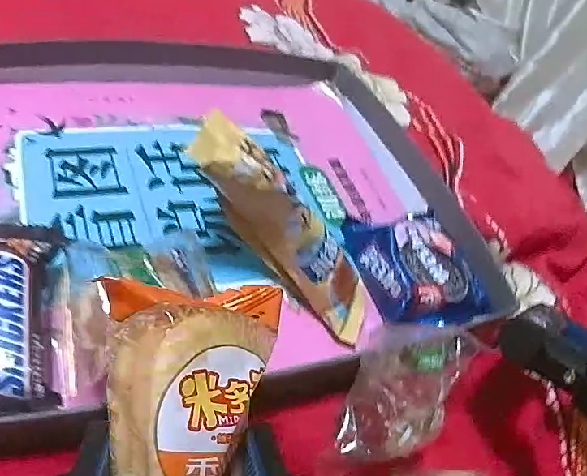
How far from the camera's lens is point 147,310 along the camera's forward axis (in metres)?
0.113

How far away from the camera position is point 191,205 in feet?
0.808

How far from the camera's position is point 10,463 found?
0.421ft

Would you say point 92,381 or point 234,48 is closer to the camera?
point 92,381

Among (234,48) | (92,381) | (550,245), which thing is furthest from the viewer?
(550,245)

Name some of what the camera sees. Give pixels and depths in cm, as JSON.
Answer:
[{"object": "orange rice-cracker pack", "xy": [186, 450], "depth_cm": 9.5}]

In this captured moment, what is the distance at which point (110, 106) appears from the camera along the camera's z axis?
27.7 cm

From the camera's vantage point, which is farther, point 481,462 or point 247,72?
point 247,72

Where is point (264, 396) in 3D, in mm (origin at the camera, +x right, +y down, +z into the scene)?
(-10, 58, 177)

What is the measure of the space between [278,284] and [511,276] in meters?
0.208

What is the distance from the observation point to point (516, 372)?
260 mm

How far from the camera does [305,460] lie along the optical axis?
17.9 cm

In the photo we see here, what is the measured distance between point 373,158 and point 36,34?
0.844 feet

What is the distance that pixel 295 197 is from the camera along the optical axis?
8.07 inches

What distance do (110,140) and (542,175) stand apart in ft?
1.288

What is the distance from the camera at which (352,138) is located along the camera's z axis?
0.346 meters

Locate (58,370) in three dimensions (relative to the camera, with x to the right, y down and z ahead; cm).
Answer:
(-7.7, 4.3, 14.9)

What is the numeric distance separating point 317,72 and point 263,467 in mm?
323
